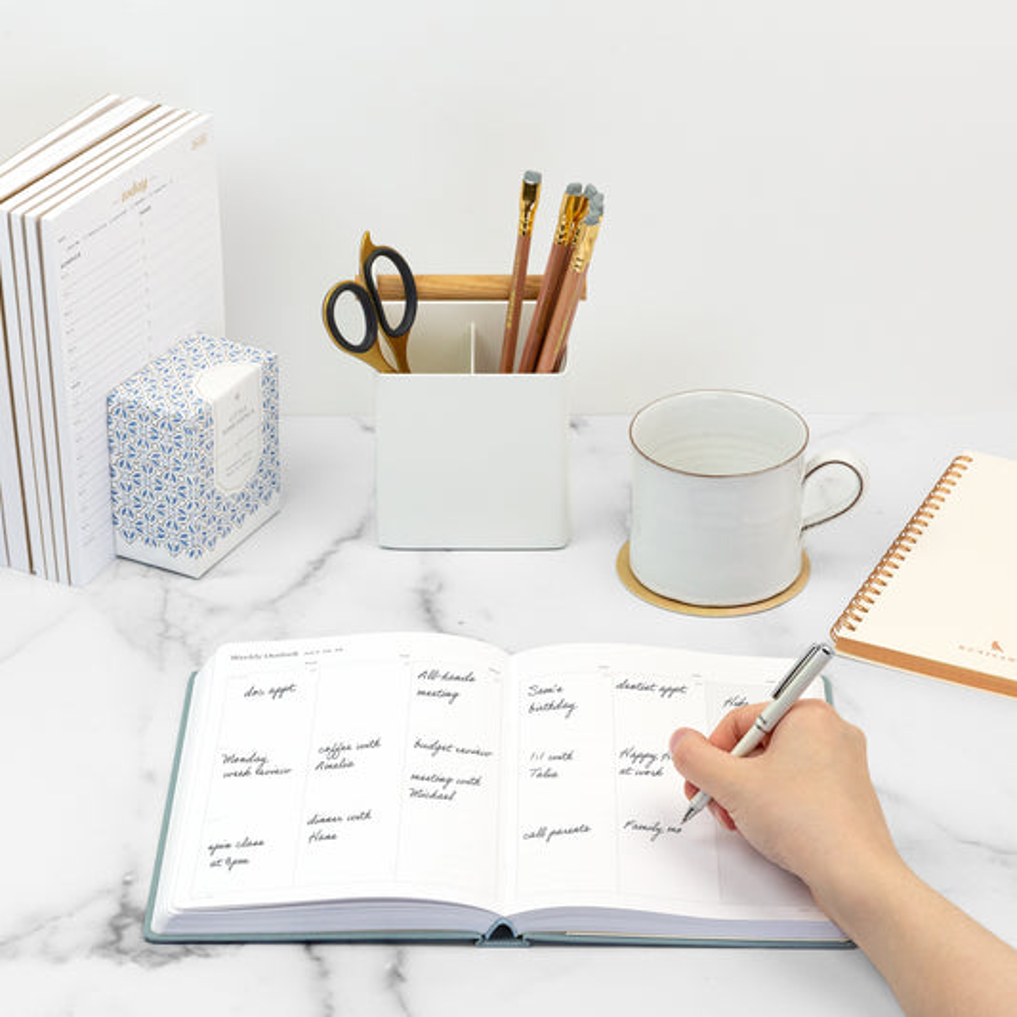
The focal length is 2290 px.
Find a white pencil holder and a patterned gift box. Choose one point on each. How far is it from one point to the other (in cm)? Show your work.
White pencil holder: at (470, 439), depth ≈ 116.0 cm
Patterned gift box: at (193, 453), depth ≈ 113.0 cm
Gap in the image plane ≈ 13.6 cm
Depth gap = 116.0 - 113.0 = 3.0 cm
Straight-line distance = sqrt(gap in the image plane^2 + depth gap^2) = sqrt(13.6^2 + 3.0^2) = 13.9 cm
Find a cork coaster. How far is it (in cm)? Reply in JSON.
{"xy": [708, 611], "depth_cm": 114.4}
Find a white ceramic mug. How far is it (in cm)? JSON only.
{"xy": [726, 497], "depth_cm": 111.0}
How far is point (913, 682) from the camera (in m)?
1.10
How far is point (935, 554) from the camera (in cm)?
117.3
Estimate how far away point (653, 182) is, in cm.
125.1
